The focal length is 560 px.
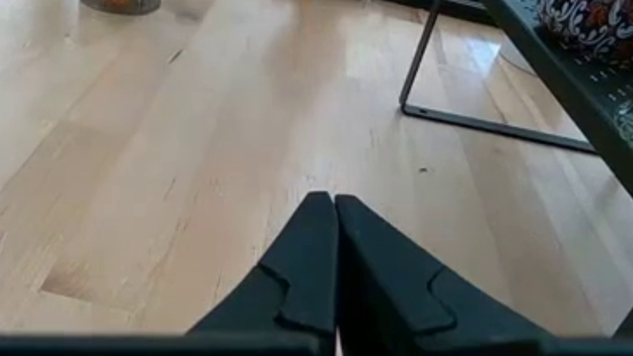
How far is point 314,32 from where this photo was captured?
1.816ft

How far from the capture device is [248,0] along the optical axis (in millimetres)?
575

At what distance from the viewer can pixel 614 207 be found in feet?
1.41

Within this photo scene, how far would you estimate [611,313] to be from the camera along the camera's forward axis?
334 mm

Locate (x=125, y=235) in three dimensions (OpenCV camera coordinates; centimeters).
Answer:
(-9.7, 2.9, 28.4)

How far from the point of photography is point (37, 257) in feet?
0.85

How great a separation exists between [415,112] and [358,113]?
0.179 ft

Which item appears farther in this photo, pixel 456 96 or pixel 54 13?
pixel 456 96

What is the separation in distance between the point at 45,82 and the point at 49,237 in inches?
5.81

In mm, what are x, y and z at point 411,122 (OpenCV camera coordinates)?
(76, -45, 455)

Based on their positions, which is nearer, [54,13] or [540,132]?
[54,13]

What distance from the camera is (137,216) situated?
11.65 inches

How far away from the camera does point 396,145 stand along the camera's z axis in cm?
42.2

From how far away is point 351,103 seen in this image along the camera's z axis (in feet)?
1.49

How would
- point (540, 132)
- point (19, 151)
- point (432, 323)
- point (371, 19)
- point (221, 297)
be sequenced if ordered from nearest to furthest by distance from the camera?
point (432, 323), point (221, 297), point (19, 151), point (540, 132), point (371, 19)

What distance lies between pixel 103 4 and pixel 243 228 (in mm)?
286

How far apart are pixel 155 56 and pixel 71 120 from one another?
11.1 centimetres

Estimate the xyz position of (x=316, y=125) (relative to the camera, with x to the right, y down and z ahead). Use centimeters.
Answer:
(-0.1, -3.9, 41.3)

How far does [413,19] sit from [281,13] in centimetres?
17.2

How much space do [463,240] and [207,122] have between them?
183 mm

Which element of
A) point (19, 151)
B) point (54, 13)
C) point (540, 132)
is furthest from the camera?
point (540, 132)

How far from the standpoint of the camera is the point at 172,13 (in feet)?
1.66

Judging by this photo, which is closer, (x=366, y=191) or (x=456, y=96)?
(x=366, y=191)
